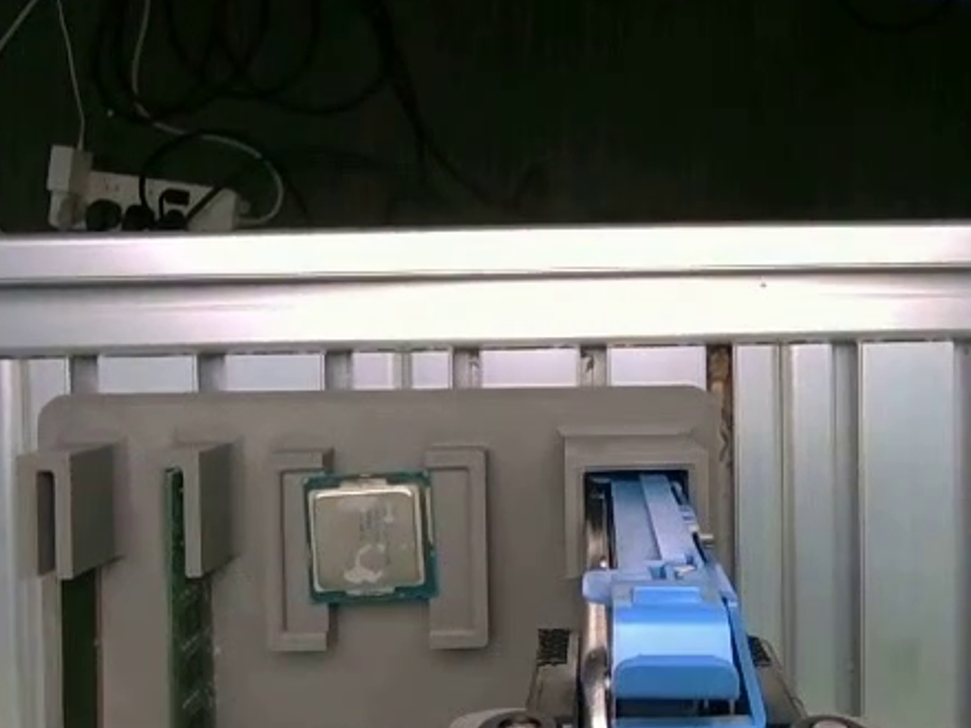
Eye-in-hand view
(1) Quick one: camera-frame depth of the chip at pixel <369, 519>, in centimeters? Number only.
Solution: 25.3
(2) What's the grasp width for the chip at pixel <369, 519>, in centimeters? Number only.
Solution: 3.5
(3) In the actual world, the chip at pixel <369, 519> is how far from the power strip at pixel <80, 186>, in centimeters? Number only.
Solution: 102.0
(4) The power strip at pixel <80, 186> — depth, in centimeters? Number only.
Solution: 106.1
